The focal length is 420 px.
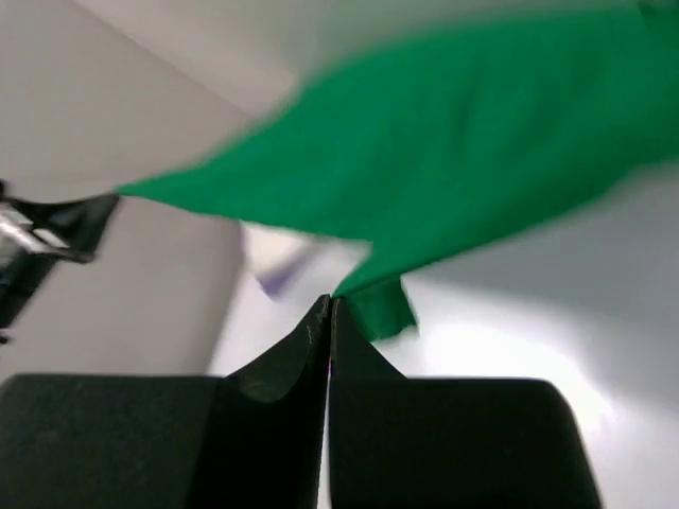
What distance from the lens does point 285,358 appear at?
0.09 m

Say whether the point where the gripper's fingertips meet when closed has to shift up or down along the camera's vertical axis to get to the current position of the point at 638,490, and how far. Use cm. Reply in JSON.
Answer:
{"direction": "down", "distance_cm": 19.3}

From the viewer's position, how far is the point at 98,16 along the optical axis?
0.68 m

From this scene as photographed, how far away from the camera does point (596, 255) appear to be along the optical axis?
0.44 metres

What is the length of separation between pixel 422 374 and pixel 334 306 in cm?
43.7

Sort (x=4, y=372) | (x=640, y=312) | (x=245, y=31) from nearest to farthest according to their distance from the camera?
(x=640, y=312)
(x=245, y=31)
(x=4, y=372)

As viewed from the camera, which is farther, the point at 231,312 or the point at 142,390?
the point at 231,312

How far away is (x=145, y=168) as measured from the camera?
0.81m

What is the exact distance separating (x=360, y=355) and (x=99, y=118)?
0.83 metres

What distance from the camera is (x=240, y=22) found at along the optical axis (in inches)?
22.91

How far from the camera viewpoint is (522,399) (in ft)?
0.11

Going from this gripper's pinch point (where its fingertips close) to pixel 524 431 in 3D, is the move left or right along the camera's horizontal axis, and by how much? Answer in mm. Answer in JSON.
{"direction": "right", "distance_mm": 19}

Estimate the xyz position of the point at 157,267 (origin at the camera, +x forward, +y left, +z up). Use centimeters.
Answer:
(84.8, 39.1, -3.3)

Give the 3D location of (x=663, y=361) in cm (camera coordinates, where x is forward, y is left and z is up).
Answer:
(37.7, -28.8, -10.0)

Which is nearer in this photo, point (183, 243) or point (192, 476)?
point (192, 476)

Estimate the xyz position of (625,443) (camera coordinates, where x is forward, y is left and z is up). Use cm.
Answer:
(37.9, -25.4, -17.7)

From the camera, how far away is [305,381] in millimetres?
77

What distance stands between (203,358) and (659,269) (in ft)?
2.69

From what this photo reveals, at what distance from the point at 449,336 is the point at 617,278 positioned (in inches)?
7.82

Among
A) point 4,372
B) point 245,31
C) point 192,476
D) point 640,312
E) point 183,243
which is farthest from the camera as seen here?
point 183,243

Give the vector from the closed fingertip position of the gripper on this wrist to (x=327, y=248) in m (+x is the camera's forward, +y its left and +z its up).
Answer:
(0.575, 0.032, 0.024)

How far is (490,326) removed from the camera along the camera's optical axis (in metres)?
0.49

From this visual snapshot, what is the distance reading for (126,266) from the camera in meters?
0.81

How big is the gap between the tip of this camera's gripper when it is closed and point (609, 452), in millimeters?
383

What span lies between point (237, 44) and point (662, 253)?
627 mm

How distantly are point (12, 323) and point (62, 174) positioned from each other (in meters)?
0.33

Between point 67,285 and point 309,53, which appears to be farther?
point 67,285
